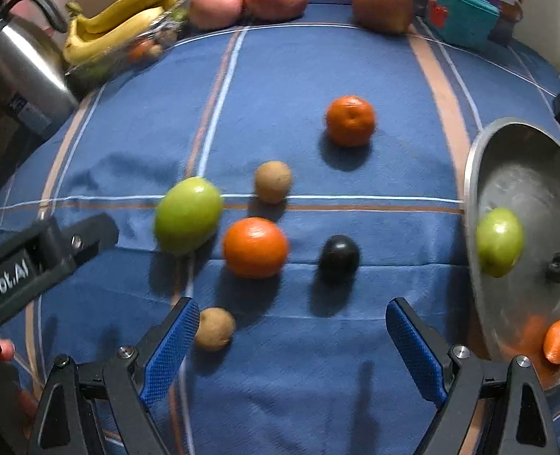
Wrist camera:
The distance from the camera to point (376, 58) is 194 mm.
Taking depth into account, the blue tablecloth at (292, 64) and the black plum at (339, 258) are 187 mm apart.
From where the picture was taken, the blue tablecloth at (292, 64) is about 202 mm away.
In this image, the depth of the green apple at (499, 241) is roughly 106 mm.
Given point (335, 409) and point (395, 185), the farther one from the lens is point (395, 185).
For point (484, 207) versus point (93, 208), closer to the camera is point (484, 207).
